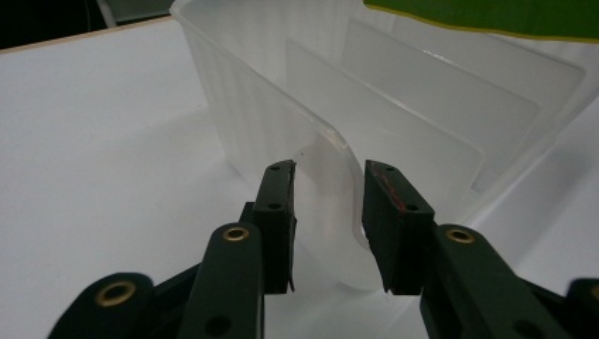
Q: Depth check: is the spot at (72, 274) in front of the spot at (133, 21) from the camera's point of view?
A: Yep
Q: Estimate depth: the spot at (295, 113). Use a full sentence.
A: The spot at (295, 113) appears at a camera distance of 0.087 m.
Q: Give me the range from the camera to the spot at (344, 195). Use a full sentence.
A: From the lens, the spot at (344, 195) is about 0.088 m away.
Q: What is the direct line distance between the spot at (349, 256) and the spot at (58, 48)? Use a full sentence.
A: distance from the spot at (349, 256) to the spot at (58, 48) is roughly 0.343 m
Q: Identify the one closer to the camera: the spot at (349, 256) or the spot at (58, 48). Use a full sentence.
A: In this photo, of the spot at (349, 256) and the spot at (58, 48), the one closer to the camera is the spot at (349, 256).
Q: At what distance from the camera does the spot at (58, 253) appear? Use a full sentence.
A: The camera sees the spot at (58, 253) at a depth of 0.150 m.
